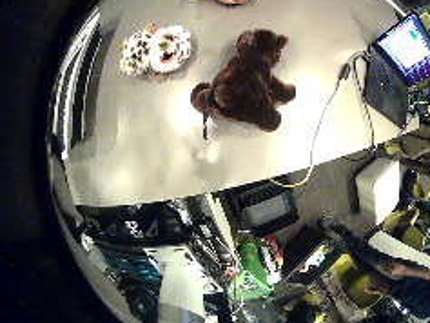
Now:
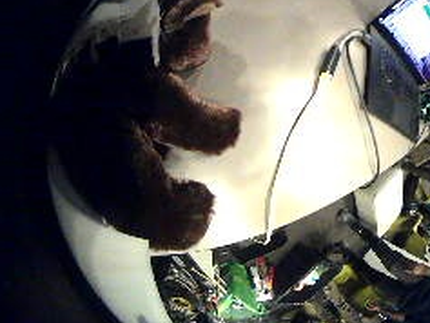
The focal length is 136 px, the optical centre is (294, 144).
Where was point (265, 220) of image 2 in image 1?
[310, 158]
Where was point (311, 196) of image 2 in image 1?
[334, 147]
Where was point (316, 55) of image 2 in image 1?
[337, 68]
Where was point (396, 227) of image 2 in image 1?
[394, 221]
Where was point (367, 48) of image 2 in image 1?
[367, 62]
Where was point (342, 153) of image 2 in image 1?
[350, 125]
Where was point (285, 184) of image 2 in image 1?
[321, 136]
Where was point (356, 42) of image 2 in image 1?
[360, 59]
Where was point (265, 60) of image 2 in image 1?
[313, 70]
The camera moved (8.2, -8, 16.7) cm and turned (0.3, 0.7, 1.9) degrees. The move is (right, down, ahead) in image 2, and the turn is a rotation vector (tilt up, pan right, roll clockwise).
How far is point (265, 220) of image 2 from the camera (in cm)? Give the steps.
Same point in image 1: (310, 158)
Lens distortion: too large to triangulate
Depth by eye: about 18.9 cm
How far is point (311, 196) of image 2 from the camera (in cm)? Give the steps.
Same point in image 1: (334, 147)
Lens distortion: small
Corrected for the turn = (334, 147) rotated by (-0.3, -0.7, -1.9) degrees = (332, 146)
Parallax in y = 146 - 196 = -50 px
Pixels from centre = 146 - 144 = 2 px
Depth = (focal length * move down - pixels from centre * move ahead) / parallax = (136 * (-8) - 2 * 16.7) / (-50) = (-1088 - 33.4) / (-50) = -1121.4 / (-50) = 22.4 cm
